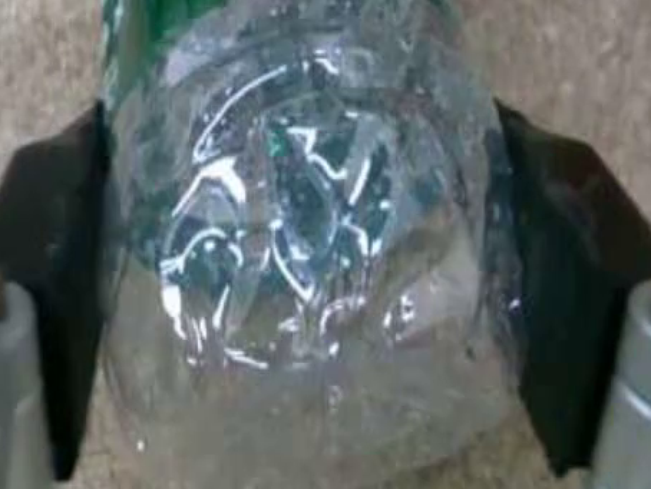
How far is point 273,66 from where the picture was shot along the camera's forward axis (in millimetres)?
92

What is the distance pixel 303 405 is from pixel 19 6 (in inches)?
4.19

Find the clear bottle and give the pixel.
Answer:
[296, 202]

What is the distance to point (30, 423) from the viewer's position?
0.08 meters

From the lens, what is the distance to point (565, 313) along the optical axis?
0.09 m

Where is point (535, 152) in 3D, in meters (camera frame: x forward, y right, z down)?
(0.102, 0.029, -0.010)

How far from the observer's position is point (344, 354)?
9.1cm

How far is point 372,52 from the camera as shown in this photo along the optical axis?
0.09 metres

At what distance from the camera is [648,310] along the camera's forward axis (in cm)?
8.4

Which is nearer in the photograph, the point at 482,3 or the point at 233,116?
the point at 233,116

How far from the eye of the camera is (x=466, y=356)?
9.8 cm

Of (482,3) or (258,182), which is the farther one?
(482,3)

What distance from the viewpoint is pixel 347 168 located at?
0.09 meters

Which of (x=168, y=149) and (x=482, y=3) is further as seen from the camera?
(x=482, y=3)

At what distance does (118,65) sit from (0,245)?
3.1cm

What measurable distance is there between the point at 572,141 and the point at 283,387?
0.05 meters

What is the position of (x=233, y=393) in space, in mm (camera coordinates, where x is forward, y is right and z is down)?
(91, -12, 14)

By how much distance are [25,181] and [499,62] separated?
8.9 cm
